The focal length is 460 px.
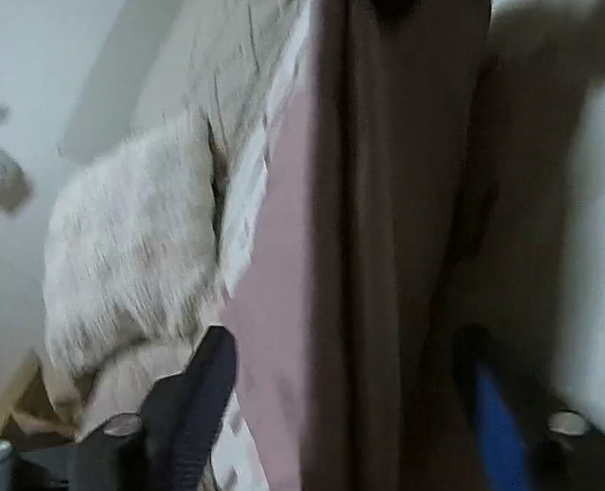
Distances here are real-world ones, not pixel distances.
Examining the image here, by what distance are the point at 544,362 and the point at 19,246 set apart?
4.313 feet

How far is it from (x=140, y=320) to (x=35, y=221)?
0.749 meters

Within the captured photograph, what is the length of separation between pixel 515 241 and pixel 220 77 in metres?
0.710

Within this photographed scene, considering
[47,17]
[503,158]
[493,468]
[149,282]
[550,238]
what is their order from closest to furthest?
[493,468] < [550,238] < [503,158] < [149,282] < [47,17]

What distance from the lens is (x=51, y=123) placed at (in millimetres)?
1091

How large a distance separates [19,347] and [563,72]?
140.3cm

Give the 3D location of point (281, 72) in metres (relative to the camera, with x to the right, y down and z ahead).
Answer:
(-0.033, -0.251, 0.633)

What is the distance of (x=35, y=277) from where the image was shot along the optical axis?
3.698 ft

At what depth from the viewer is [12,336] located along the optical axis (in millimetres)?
1120

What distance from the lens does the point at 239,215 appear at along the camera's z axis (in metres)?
0.567

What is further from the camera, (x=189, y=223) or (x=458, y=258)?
(x=189, y=223)

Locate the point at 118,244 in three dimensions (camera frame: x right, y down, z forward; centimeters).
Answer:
(-26.6, 0.1, 62.6)

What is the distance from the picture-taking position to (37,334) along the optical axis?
1.143 meters

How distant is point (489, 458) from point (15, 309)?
1.355 meters

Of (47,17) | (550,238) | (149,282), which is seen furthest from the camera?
(47,17)

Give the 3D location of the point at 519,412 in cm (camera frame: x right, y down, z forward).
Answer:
(3.9, 3.1, 7.3)

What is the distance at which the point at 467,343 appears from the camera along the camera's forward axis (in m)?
0.099

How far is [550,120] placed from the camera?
12.4cm

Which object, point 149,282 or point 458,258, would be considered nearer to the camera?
point 458,258

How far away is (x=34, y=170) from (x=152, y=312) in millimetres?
790

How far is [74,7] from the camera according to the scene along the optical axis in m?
1.058

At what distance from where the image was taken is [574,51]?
0.118 metres
